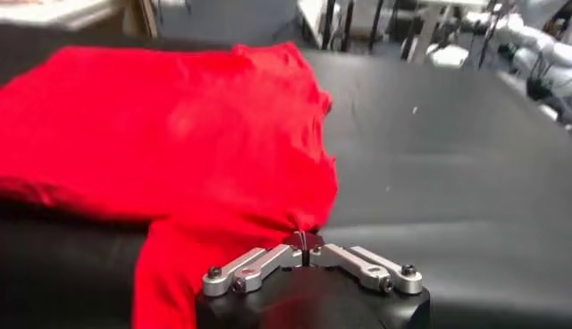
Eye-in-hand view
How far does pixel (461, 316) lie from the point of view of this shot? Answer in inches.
I'd say 8.6in.
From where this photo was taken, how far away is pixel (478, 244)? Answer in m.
Somewhere near 0.264m.
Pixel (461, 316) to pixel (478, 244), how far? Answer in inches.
About 2.9in, straight-line.
